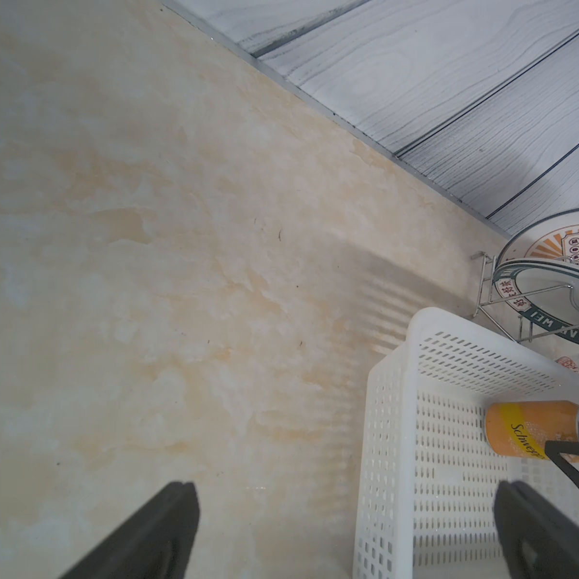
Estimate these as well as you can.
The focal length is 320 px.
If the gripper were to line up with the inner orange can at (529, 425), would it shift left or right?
right
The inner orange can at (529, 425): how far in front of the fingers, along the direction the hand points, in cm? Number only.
21.8
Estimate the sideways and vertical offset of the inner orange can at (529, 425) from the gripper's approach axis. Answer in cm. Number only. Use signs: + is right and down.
[22.8, 20.4]
